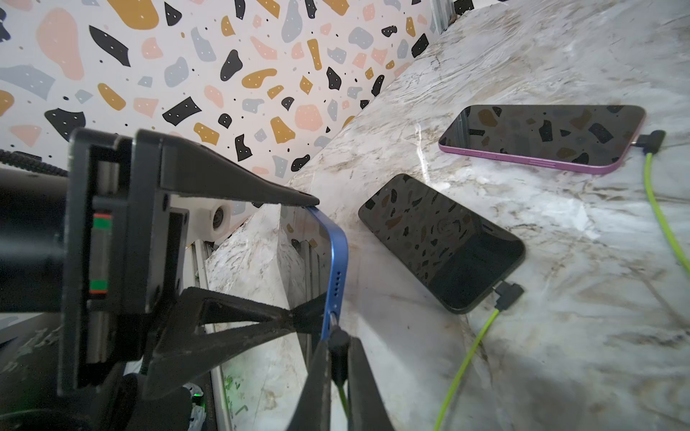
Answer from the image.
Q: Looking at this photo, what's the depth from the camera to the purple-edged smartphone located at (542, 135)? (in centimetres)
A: 21.8 centimetres or so.
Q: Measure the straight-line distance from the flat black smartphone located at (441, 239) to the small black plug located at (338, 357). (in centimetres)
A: I get 15.0 centimetres.
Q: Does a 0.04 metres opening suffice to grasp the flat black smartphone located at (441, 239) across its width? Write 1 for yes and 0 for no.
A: 0
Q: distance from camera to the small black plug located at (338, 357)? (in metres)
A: Roughly 0.084 metres.
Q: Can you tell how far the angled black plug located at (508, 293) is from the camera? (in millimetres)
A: 158 millimetres, roughly.
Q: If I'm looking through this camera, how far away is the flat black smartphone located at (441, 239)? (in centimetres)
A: That's 20.5 centimetres.
